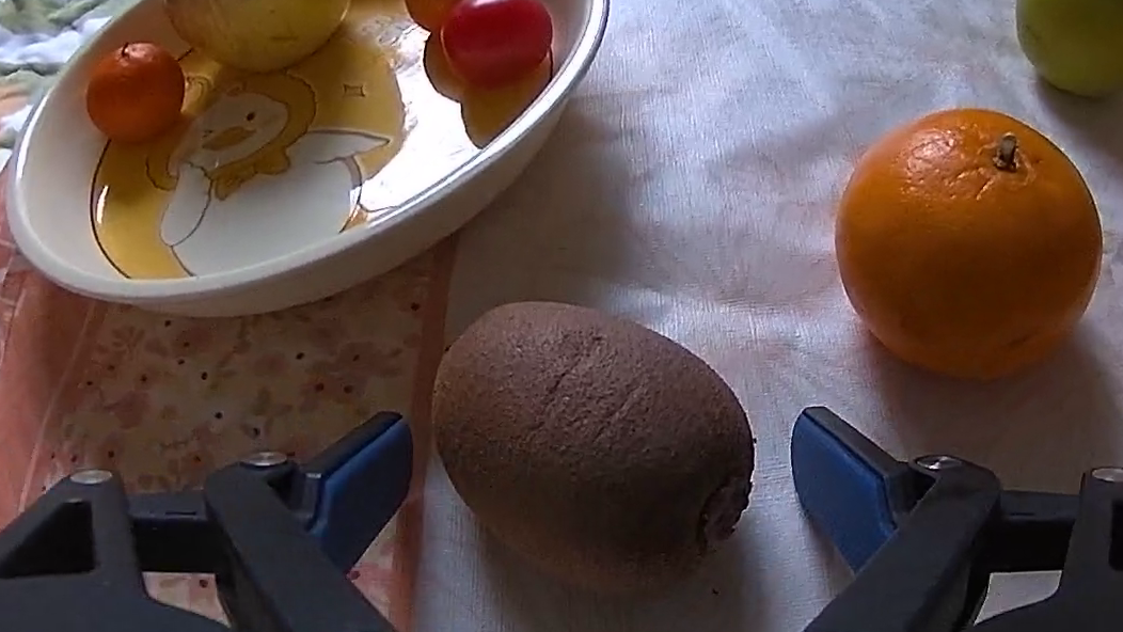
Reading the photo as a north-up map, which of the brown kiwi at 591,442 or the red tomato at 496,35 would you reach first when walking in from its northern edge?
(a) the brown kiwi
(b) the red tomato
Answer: b
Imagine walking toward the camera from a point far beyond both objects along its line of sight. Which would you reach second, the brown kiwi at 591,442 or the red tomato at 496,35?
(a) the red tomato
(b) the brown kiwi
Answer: b
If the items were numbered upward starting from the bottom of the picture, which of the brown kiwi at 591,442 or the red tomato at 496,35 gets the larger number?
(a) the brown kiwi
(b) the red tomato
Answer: b
